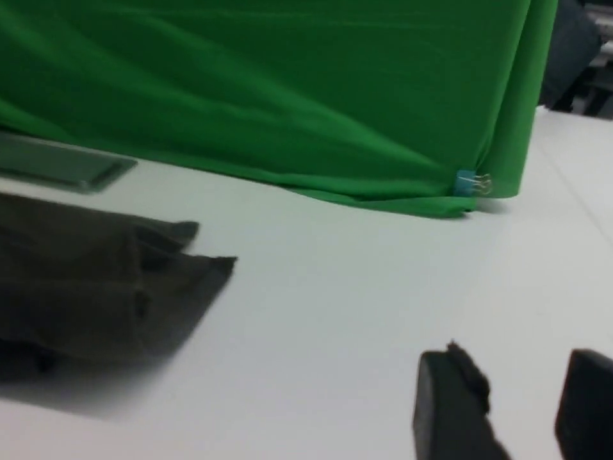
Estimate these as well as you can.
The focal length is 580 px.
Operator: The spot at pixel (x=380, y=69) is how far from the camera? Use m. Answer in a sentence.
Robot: Relative to the camera, the spot at pixel (x=380, y=69) sits at a depth of 0.640 m.
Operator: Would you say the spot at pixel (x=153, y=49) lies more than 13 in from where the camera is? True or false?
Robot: true
